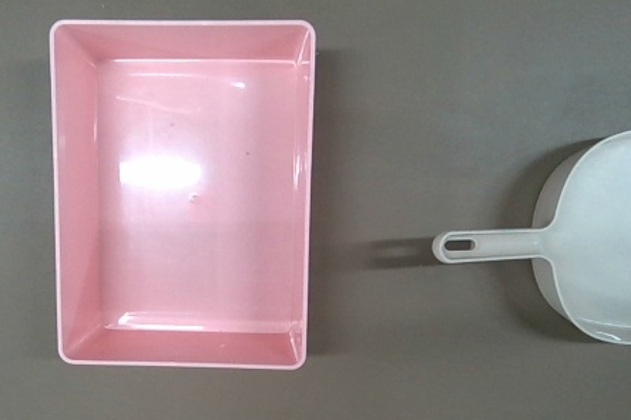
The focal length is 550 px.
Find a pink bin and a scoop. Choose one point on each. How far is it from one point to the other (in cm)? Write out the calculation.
Pink bin: at (183, 116), depth ≈ 59.9 cm
Scoop: at (597, 242), depth ≈ 60.3 cm
Offset in the image plane ≈ 47.6 cm
Depth offset = 60.3 − 59.9 = 0.4 cm
Total distance = √(offset in the image plane² + depth offset²) = √(47.6² + 0.4²) = 47.6 cm
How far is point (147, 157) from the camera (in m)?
0.605
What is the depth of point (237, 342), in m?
0.596
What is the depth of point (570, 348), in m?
0.623
